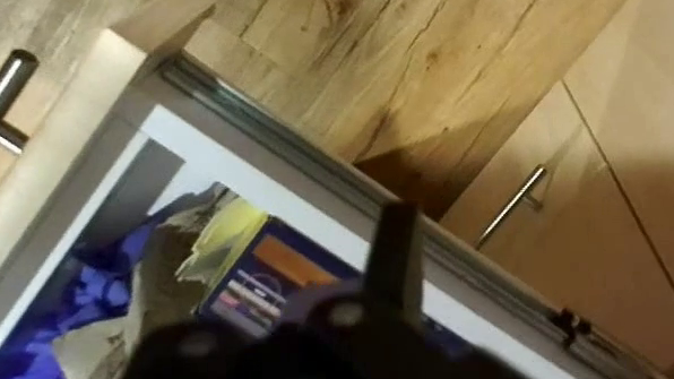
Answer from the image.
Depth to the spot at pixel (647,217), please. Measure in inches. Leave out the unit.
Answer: 24.7
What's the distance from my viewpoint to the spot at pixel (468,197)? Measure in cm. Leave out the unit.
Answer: 109.4
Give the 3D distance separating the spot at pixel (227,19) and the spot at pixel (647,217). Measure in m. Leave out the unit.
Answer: 0.713
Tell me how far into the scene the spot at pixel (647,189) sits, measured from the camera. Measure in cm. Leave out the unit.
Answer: 65.4
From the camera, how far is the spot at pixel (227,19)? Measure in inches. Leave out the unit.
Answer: 45.9
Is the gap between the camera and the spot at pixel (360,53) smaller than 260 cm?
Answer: Yes.
